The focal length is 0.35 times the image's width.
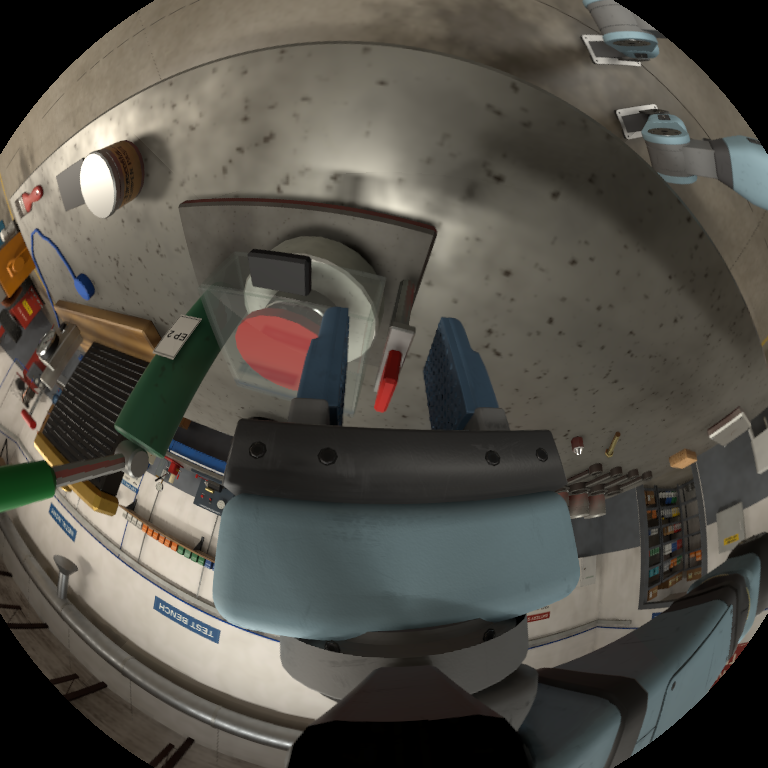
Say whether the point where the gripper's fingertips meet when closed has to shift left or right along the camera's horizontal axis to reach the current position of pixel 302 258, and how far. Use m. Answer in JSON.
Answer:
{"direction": "left", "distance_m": 0.047}

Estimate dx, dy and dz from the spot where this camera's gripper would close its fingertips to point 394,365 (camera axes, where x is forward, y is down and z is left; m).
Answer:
(0.017, 0.010, -0.003)

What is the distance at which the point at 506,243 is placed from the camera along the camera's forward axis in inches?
7.22

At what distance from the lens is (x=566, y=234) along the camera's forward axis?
160mm

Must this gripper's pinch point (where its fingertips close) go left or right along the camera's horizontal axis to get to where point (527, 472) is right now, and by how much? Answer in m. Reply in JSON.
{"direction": "right", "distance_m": 0.037}

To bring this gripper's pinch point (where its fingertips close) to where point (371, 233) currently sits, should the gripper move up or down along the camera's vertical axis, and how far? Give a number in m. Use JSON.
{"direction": "up", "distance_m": 0.096}

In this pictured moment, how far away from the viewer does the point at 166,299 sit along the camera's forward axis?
294mm

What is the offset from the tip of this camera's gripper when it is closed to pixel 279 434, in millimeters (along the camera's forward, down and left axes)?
(-66, 33, 29)

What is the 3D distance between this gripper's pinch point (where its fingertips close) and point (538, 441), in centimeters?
8.2

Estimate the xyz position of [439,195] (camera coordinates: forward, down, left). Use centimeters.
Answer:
(16.4, -14.1, -4.1)

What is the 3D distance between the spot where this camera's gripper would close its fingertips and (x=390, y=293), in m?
0.119

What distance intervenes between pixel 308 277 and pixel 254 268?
3.5 cm

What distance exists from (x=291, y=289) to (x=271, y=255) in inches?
0.97

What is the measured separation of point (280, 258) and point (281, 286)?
20 mm

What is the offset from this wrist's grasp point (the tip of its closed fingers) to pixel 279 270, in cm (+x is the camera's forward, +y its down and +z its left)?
(0.7, -4.5, 6.3)

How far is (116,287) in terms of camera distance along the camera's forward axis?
0.910 feet

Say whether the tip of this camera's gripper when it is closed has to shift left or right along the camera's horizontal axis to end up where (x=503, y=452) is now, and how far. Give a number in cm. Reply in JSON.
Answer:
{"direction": "right", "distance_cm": 3.0}

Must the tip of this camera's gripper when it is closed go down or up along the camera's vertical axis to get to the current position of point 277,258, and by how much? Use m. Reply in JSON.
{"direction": "up", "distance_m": 0.049}

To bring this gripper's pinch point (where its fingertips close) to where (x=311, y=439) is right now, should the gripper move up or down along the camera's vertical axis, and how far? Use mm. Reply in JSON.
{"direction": "down", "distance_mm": 34}

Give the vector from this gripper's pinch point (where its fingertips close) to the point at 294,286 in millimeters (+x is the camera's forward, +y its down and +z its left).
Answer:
(16, -37, 56)
